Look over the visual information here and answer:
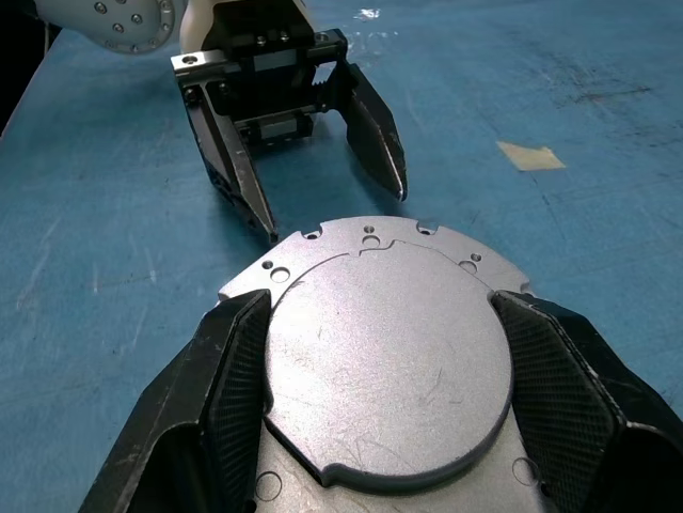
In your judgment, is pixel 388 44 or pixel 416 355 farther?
pixel 388 44

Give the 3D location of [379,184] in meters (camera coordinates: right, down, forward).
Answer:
(0.021, -0.036, 0.199)

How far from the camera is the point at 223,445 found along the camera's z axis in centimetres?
6.5

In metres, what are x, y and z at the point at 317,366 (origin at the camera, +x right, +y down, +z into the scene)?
(-0.004, 0.022, 0.088)

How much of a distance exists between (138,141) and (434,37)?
217 millimetres

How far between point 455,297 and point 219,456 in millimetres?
63

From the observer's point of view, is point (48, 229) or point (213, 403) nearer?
point (213, 403)

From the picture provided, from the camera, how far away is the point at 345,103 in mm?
206

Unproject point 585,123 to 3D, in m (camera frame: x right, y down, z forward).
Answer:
(0.137, -0.075, 0.226)

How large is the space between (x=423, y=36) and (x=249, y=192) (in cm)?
22.3

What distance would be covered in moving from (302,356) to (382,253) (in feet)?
0.12

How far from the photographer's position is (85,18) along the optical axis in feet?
0.78

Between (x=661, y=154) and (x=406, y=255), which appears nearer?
(x=406, y=255)

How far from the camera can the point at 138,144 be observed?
22.4 cm

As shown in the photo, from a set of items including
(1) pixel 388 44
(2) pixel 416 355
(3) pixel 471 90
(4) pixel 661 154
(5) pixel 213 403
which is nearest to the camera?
(5) pixel 213 403

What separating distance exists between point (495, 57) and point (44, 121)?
0.935ft

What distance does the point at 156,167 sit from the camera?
211 millimetres

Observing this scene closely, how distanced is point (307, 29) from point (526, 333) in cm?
15.6

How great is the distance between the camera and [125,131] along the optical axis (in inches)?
9.13

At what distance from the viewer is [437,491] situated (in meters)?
0.07

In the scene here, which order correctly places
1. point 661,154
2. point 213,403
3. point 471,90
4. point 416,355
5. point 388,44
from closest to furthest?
1. point 213,403
2. point 416,355
3. point 661,154
4. point 471,90
5. point 388,44

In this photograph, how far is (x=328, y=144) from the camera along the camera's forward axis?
8.64 inches

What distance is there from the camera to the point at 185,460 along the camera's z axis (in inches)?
2.37
